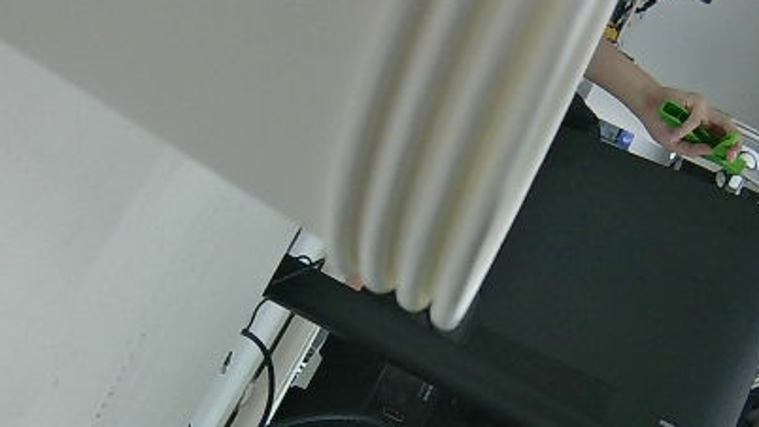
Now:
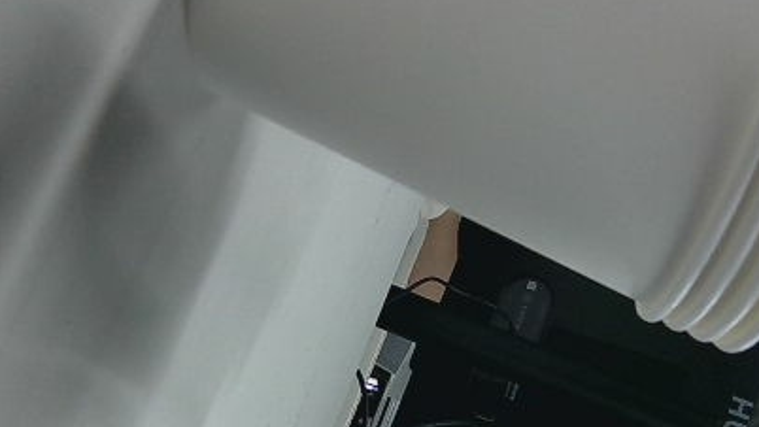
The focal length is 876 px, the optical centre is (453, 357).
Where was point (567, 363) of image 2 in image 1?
[477, 364]
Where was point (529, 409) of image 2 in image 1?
[440, 411]
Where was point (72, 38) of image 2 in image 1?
out of view
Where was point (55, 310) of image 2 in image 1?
out of view
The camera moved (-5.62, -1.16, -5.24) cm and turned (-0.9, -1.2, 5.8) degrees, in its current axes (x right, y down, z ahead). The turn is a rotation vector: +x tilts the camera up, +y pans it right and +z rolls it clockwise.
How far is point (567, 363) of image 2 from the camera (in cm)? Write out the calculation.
Match in image 1: (477, 364)
Lens distortion: small
With the camera's turn undone = (477, 364) rotated by (0.9, 1.2, -5.8) degrees = (495, 347)
Parallax in x = 495 - 567 = -72 px
Pixels from centre = 495 - 453 = 42 px
Depth = (focal length * move right - pixels from centre * move ahead) / parallax = (876 * (-5.62) - 42 * (-5.24)) / (-72) = (-4923.12 - (-220.08)) / (-72) = -4703.04 / (-72) = 65.3 cm
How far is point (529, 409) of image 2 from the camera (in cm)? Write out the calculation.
Match in image 1: (440, 411)
Lens distortion: small
With the camera's turn undone = (440, 411) rotated by (0.9, 1.2, -5.8) degrees = (463, 397)
Parallax in x = 463 - 529 = -66 px
Pixels from centre = 463 - 453 = 10 px
Depth = (focal length * move right - pixels from centre * move ahead) / parallax = (876 * (-5.62) - 10 * (-5.24)) / (-66) = (-4923.12 - (-52.4)) / (-66) = -4870.72 / (-66) = 73.8 cm
